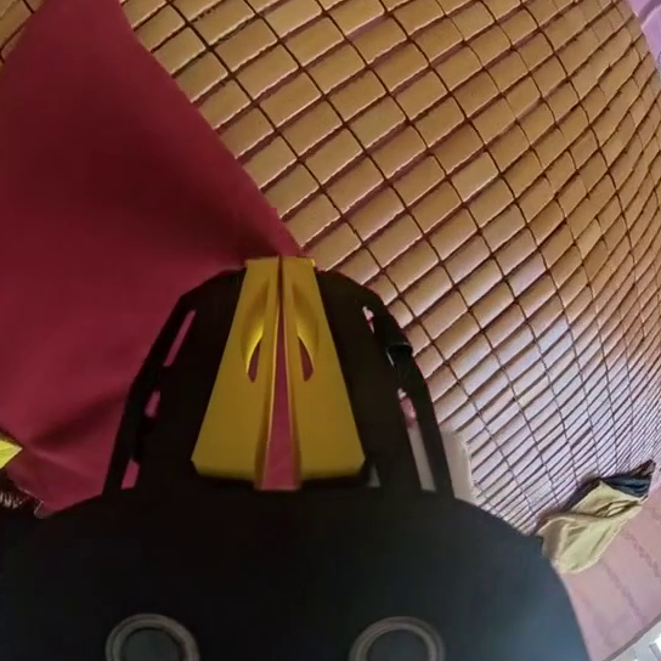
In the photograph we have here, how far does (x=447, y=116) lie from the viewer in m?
0.190

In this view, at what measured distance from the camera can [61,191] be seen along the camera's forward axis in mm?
143

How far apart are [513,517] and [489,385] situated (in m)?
0.249

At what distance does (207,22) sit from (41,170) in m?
0.138

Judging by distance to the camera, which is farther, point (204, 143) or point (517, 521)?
point (517, 521)

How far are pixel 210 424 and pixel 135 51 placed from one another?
7.69 inches

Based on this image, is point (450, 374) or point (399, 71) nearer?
point (399, 71)

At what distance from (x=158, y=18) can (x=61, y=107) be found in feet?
0.274

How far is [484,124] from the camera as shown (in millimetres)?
195

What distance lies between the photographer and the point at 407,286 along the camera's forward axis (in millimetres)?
230

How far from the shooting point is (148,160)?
0.148 meters

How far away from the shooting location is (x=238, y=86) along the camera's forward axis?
16.0 centimetres

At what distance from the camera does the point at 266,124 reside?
17.3 cm

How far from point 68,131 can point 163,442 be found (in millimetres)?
186

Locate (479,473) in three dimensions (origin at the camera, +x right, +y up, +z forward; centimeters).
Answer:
(15.3, -15.0, 32.6)

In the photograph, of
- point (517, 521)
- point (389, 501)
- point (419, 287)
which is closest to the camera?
point (389, 501)

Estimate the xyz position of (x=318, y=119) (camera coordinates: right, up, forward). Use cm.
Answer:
(-0.4, 12.5, 17.8)

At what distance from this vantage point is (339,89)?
0.566ft

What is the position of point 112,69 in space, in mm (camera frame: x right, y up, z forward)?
(-119, 139, 123)

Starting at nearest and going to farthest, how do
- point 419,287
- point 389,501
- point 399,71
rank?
1. point 389,501
2. point 399,71
3. point 419,287

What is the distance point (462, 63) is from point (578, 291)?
216mm

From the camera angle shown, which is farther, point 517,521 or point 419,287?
point 517,521

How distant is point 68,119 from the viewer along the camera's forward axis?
0.128 m
